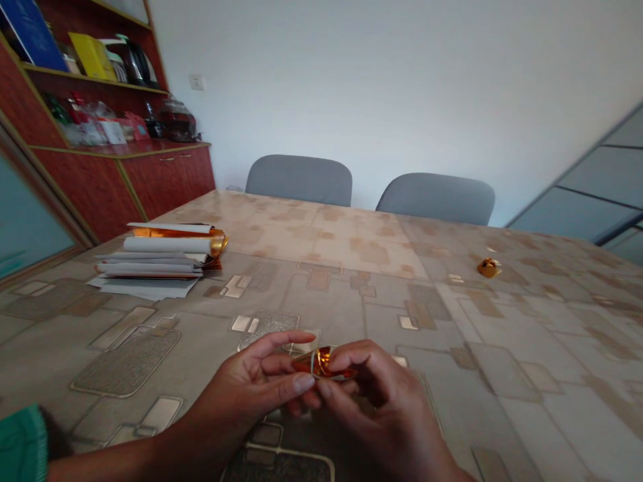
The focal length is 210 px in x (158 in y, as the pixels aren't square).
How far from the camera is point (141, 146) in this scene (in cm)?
128.5

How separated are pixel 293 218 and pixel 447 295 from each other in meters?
0.43

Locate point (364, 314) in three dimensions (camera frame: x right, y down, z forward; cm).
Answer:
(6.6, 15.2, 33.3)

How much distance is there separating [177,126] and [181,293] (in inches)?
63.59

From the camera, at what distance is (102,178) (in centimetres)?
98.2

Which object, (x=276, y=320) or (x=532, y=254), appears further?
(x=532, y=254)

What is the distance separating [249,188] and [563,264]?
1.00 metres

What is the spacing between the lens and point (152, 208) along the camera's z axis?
3.823 ft

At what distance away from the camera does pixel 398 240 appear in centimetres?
57.3

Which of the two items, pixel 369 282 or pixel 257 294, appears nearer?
pixel 257 294

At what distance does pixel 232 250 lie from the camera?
429 millimetres

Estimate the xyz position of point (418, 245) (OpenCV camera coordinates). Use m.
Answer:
(0.253, 0.013, 0.568)

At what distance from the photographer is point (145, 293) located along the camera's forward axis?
0.31 metres

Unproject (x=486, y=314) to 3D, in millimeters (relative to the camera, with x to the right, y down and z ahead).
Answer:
(279, 165, 373)

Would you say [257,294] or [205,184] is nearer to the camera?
[257,294]

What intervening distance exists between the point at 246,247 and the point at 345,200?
0.52m

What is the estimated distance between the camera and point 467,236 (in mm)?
661

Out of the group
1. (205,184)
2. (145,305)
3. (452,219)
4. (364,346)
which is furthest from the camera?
(205,184)

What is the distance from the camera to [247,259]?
41.0 centimetres

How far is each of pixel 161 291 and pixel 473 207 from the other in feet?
3.11

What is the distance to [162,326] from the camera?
26.7cm

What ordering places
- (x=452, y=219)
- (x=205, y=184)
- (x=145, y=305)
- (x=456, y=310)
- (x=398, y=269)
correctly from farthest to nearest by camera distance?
1. (x=205, y=184)
2. (x=452, y=219)
3. (x=398, y=269)
4. (x=456, y=310)
5. (x=145, y=305)

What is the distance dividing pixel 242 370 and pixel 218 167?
6.224 ft
